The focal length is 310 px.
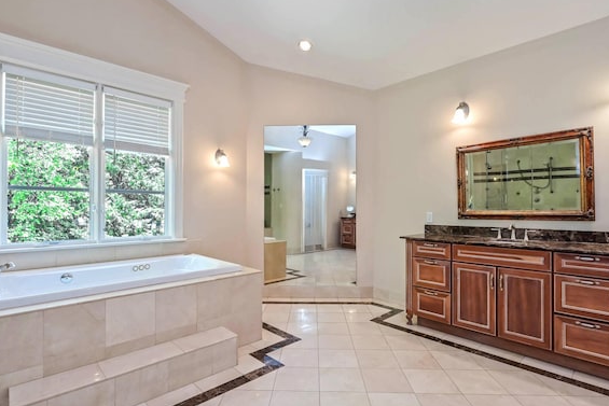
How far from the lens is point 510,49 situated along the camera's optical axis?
300 centimetres

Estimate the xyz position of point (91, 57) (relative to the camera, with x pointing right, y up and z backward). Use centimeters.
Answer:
(-193, 131, -284)

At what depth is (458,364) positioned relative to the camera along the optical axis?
2.45 m

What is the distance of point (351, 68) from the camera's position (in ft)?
12.5

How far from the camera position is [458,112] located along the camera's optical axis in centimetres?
328

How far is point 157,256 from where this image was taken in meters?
3.26

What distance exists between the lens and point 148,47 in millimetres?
3238

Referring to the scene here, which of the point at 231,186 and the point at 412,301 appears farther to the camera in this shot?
the point at 231,186

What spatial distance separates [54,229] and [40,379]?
1395mm

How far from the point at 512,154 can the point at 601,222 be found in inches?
34.7

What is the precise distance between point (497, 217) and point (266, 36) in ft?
10.1

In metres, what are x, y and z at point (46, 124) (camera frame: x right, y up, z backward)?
(-2.19, 0.67, -2.66)

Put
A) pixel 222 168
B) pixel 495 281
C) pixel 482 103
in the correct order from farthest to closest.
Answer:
1. pixel 222 168
2. pixel 482 103
3. pixel 495 281

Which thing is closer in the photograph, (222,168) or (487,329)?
(487,329)

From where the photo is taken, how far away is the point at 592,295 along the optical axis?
220 cm

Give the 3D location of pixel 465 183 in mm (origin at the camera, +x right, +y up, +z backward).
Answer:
(1691, 203, -3319)

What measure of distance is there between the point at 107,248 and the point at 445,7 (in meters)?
3.70

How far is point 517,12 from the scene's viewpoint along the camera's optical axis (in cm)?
261

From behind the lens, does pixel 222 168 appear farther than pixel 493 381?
Yes

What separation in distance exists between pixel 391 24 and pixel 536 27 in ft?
3.96

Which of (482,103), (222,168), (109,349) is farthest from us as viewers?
(222,168)

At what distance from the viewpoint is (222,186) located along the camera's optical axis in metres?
3.87

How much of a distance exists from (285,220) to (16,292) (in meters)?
5.43
